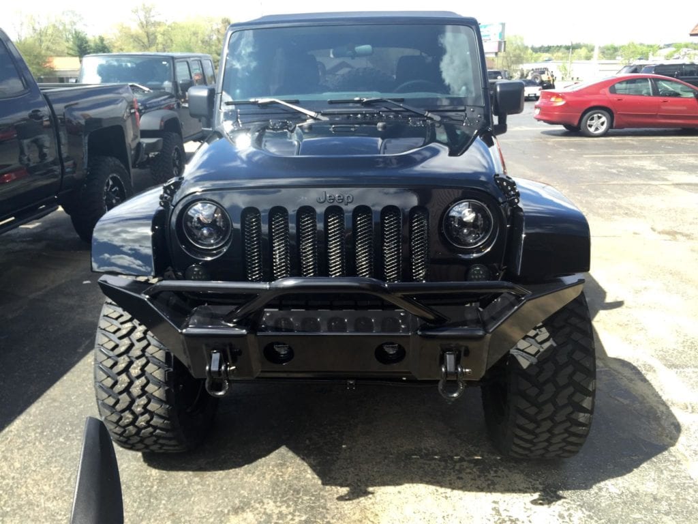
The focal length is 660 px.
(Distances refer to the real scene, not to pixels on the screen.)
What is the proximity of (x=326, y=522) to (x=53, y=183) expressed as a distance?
3912mm

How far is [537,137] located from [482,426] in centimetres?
1276

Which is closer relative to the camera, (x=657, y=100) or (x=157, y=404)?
(x=157, y=404)

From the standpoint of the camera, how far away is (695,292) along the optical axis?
195 inches

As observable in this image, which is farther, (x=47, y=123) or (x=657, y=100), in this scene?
(x=657, y=100)

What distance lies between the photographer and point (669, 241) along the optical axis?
623 centimetres

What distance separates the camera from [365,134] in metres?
2.95

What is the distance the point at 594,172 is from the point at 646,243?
4.11 metres

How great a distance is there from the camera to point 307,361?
7.52ft

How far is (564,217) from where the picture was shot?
97.2 inches

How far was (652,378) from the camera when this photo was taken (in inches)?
143

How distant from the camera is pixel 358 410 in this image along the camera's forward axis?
335 cm

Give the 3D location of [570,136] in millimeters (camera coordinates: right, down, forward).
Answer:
(5076, -2877, 14992)

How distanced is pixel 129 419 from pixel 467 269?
150 cm

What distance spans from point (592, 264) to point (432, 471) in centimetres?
334

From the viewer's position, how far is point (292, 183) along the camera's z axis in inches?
93.8

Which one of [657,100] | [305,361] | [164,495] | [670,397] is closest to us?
[305,361]

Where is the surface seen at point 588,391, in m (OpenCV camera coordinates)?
(0.95, 0.51, 2.60)

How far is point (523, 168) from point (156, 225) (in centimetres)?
889

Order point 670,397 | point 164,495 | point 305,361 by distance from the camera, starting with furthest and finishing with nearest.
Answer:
1. point 670,397
2. point 164,495
3. point 305,361

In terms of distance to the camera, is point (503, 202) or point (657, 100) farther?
point (657, 100)

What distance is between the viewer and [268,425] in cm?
320

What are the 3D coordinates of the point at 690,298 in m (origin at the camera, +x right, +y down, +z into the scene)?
(2.52, 0.27, 4.82)
